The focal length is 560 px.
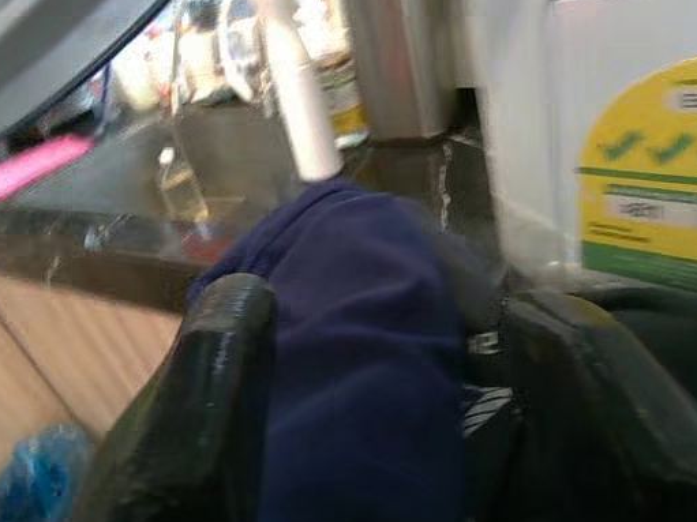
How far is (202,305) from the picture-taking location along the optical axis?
0.087 metres

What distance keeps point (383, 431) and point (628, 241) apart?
0.335ft

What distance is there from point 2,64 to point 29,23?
11mm

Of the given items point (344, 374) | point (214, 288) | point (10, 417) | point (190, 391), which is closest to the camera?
point (190, 391)

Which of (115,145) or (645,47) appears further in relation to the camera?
(115,145)

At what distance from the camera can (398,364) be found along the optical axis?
0.470 ft

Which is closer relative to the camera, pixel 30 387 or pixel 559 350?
pixel 559 350

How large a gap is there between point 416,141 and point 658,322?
600 millimetres

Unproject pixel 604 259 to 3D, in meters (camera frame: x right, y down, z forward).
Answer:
(0.084, 0.000, 0.183)

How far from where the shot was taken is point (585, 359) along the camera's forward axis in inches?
2.87

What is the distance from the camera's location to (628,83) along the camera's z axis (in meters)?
0.148

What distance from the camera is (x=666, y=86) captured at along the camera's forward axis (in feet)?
0.468

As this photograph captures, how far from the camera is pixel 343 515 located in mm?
112

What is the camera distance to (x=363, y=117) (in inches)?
30.89

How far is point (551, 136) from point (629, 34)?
0.036 metres

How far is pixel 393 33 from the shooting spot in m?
0.680

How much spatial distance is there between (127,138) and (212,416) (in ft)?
3.887

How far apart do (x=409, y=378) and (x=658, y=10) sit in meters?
0.110

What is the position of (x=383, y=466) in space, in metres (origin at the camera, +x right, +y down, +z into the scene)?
(0.008, 0.046, 0.123)

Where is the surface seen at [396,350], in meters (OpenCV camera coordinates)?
(0.012, 0.024, 0.146)

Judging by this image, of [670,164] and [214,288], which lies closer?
[214,288]

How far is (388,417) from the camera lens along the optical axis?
132 millimetres

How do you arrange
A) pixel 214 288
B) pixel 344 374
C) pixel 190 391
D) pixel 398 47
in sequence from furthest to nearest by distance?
1. pixel 398 47
2. pixel 344 374
3. pixel 214 288
4. pixel 190 391
